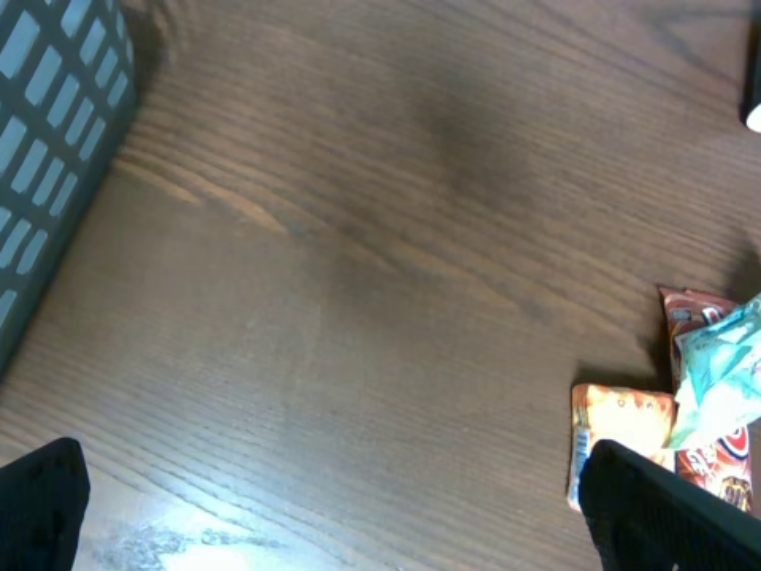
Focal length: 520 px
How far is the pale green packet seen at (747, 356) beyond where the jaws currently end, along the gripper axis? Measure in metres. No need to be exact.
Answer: 0.17 m
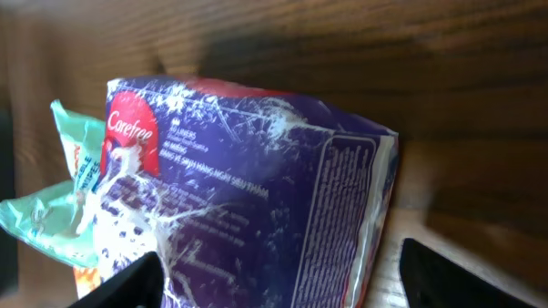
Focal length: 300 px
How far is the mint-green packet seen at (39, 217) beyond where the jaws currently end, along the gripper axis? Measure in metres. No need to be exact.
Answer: 0.09 m
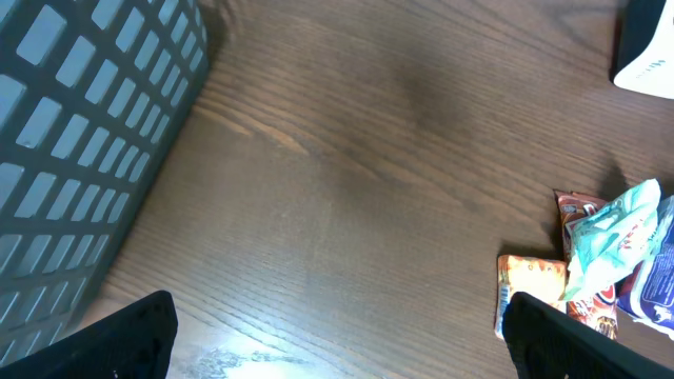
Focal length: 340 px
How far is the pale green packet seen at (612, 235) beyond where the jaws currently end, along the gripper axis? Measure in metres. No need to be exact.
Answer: 0.17 m
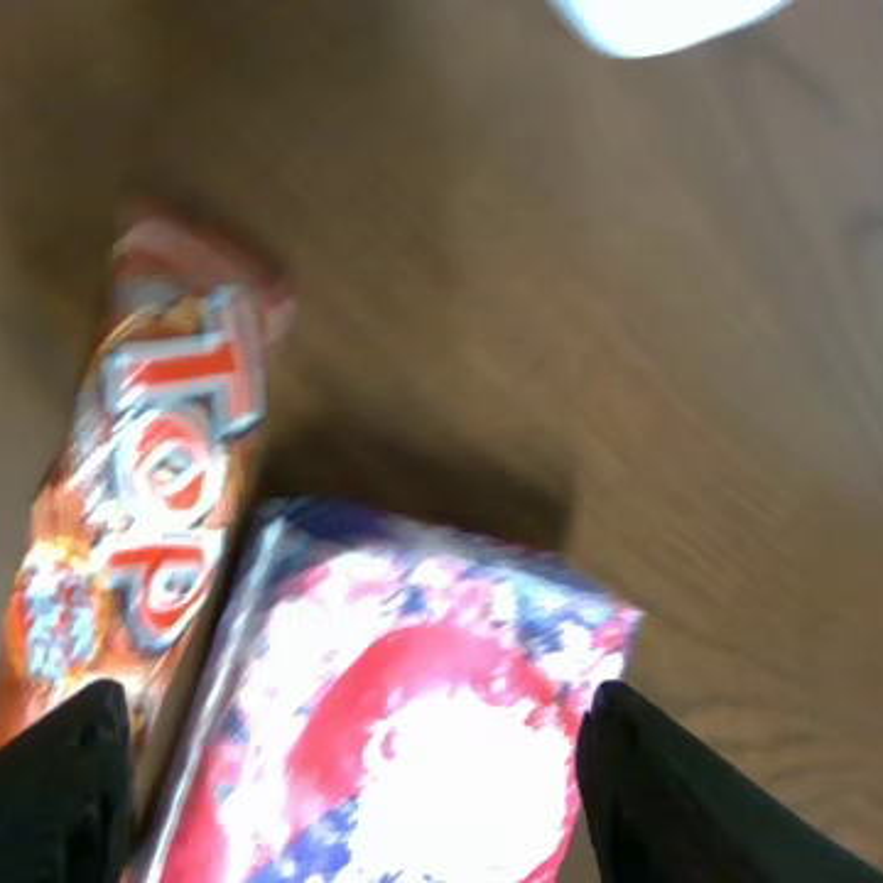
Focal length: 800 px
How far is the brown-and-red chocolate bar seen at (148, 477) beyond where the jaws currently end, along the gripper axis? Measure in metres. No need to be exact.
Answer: 0.09 m
